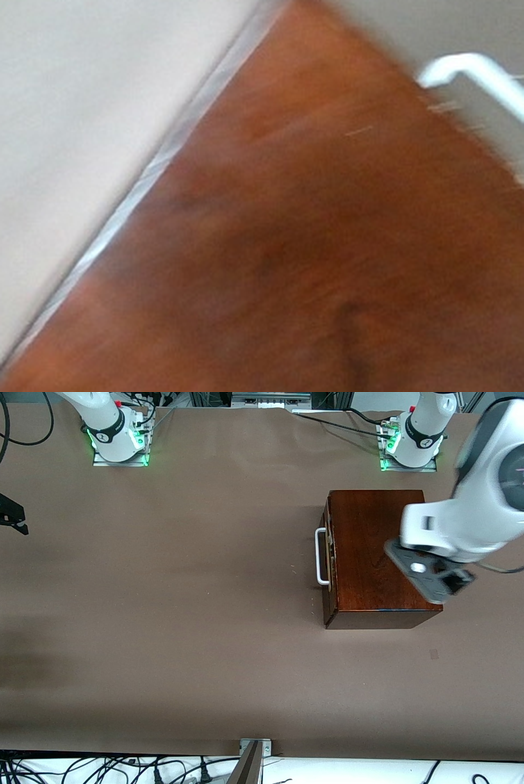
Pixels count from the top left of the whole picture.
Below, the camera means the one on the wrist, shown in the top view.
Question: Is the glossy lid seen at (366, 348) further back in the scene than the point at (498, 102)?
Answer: no

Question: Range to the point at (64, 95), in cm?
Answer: 50.2 centimeters

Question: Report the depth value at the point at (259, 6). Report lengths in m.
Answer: 0.513 meters

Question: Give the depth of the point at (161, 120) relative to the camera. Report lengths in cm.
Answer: 51.4 centimeters

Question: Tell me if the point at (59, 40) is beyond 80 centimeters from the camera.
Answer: no

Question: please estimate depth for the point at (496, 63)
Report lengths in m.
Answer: 0.545 meters

